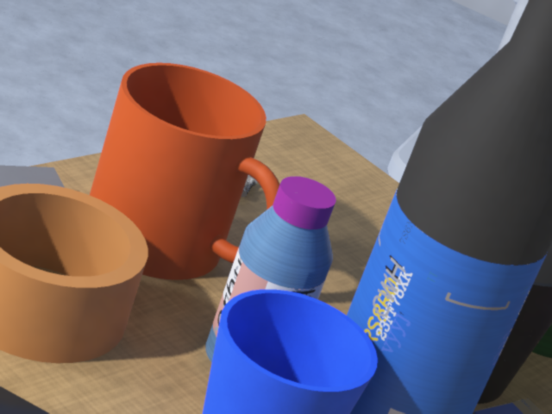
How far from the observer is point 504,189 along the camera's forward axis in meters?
0.644

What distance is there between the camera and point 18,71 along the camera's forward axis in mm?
2726

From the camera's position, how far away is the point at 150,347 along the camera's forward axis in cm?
79.0

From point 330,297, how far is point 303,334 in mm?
177

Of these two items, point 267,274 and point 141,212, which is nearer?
point 267,274

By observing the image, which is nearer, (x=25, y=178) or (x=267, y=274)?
(x=267, y=274)

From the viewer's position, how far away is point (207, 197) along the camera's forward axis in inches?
32.58

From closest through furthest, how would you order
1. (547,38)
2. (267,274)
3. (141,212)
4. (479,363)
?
(547,38)
(479,363)
(267,274)
(141,212)

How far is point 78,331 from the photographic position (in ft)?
2.452

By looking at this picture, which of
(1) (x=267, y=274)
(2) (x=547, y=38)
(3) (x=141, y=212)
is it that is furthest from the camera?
(3) (x=141, y=212)

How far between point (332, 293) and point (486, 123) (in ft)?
0.880

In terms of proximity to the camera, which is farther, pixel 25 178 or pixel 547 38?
pixel 25 178

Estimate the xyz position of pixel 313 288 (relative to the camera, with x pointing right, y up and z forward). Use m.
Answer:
(0.019, -0.042, 0.766)

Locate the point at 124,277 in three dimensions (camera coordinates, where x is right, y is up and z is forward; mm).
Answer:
(-77, -36, 751)

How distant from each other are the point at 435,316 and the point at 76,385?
7.46 inches

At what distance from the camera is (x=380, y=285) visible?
2.271 ft

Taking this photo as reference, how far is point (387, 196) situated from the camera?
1023 millimetres

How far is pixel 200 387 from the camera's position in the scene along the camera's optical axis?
773 mm

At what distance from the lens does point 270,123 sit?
1.064 metres

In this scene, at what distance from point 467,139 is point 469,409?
0.483ft

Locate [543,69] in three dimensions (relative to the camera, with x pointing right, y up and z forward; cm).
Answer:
(11.6, 5.9, 63.9)

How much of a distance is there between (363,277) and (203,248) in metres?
0.161
